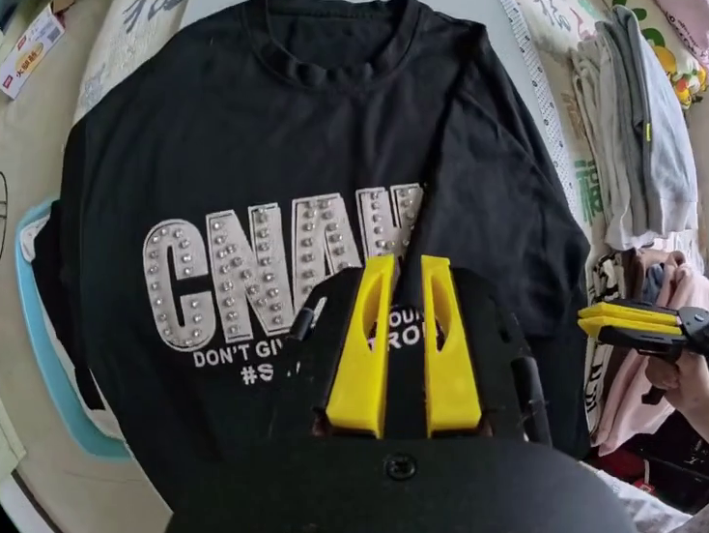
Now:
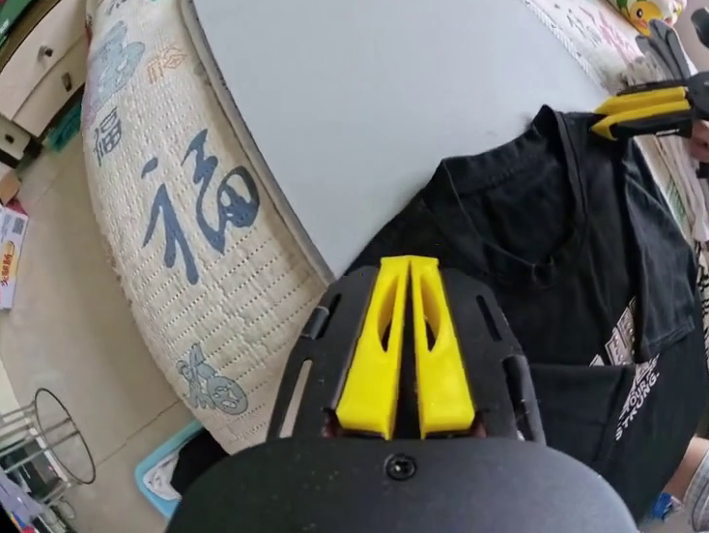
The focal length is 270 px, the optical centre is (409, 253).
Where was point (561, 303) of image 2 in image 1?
[307, 119]
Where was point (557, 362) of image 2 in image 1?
[269, 176]
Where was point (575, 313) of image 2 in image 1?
[320, 139]
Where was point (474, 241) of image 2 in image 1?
[252, 35]
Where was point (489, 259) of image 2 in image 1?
[255, 52]
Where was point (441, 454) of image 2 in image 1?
on the gripper
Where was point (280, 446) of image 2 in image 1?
on the gripper
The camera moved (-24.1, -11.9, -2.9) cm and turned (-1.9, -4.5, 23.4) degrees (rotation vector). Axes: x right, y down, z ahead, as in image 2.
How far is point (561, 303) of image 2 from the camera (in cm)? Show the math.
Same point in image 1: (307, 119)
Lens distortion: too large to triangulate
Estimated depth ≈ 22.2 cm
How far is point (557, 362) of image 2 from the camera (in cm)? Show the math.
Same point in image 1: (269, 176)
Lens distortion: too large to triangulate
Estimated depth ≈ 21.6 cm
